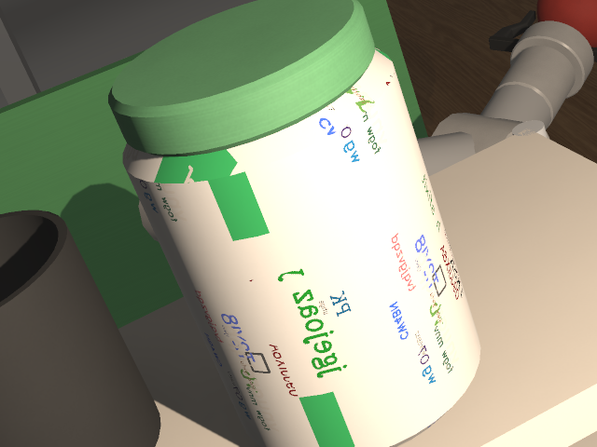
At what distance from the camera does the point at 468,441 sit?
1.060 ft

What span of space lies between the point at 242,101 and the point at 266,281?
0.168 ft

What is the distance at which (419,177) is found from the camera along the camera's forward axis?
31.2cm

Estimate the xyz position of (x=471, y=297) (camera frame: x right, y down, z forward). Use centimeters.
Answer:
(6.0, 2.6, 38.6)

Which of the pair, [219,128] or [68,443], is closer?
[219,128]

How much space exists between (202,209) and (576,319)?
0.14m

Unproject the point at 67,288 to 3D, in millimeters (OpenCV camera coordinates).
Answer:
(-71, 20, 338)

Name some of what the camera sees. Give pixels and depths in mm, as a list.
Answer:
- jar (299, 223): 288 mm

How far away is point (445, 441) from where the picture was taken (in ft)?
1.07

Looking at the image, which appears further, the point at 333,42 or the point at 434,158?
the point at 434,158

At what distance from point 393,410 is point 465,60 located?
3.73 metres

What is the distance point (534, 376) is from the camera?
33.8 cm

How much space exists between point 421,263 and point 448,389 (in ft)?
0.14

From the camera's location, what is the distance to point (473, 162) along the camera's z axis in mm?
472

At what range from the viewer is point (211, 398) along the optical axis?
0.39 metres

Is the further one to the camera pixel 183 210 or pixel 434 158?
pixel 434 158

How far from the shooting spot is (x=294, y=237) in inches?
11.40

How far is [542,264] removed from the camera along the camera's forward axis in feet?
1.28
